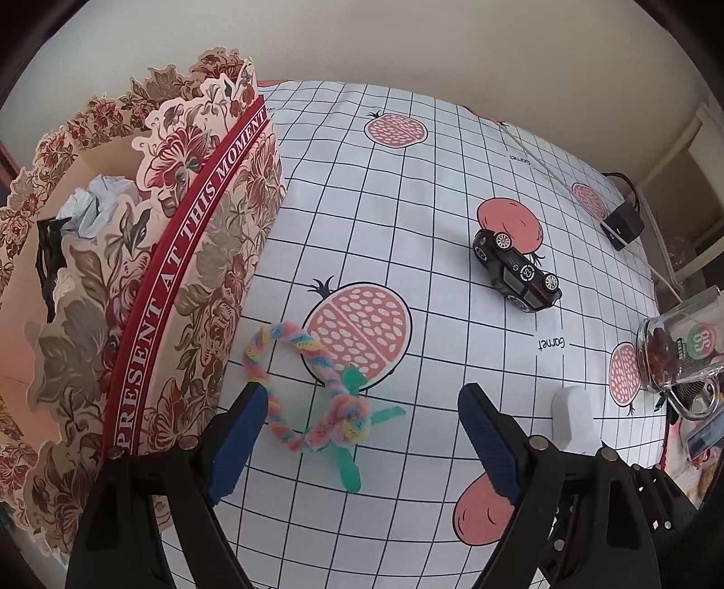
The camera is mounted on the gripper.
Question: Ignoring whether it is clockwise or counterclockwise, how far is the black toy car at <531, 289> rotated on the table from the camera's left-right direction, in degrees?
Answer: 39°

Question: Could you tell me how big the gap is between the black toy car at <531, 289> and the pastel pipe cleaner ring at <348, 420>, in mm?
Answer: 98 millimeters

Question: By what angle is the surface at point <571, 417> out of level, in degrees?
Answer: 1°

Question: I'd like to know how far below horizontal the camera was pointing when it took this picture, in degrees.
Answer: 67°

